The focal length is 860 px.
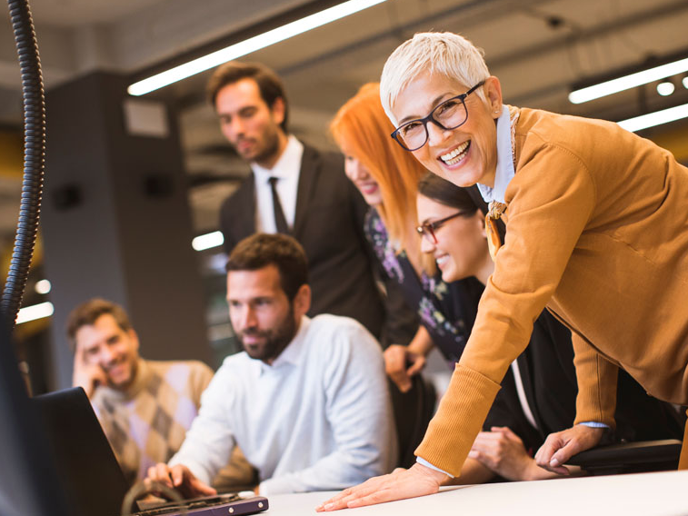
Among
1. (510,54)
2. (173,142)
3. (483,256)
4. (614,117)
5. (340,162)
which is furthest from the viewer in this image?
(614,117)

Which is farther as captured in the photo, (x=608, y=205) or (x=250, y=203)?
(x=250, y=203)

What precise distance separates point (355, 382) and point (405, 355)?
21cm

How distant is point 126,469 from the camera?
3.21m

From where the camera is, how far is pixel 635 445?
5.11 ft

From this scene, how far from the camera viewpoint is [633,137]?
146 cm

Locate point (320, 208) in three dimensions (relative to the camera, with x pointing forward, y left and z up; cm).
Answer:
(307, 8, 18)

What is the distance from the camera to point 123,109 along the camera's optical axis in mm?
6894

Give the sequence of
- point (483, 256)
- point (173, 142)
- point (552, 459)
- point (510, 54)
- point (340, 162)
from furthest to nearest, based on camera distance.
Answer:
1. point (510, 54)
2. point (173, 142)
3. point (340, 162)
4. point (483, 256)
5. point (552, 459)

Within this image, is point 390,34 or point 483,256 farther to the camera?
point 390,34

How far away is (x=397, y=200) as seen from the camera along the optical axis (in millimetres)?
2359

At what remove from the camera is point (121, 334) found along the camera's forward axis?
342cm

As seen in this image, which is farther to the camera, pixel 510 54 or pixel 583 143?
pixel 510 54

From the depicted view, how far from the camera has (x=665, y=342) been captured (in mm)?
1424

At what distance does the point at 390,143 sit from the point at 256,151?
38.1 inches

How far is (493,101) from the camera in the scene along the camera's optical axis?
59.1 inches

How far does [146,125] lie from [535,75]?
4.79 meters

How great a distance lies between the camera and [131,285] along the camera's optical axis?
662 cm

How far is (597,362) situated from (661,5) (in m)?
7.38

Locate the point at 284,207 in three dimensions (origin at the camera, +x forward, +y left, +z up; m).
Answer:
(3.19, 0.22, 0.19)

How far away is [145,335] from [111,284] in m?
0.48

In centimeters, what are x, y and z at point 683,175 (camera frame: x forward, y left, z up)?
(146, -58, 14)

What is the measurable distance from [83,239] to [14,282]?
19.4ft
